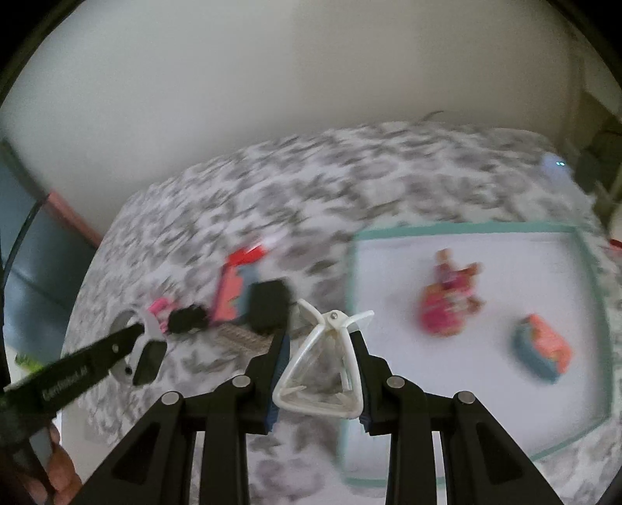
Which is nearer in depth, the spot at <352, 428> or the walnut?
not in this picture
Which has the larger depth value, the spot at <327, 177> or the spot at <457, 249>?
spot at <327, 177>
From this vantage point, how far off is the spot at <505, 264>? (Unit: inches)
7.8
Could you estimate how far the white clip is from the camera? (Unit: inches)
8.3
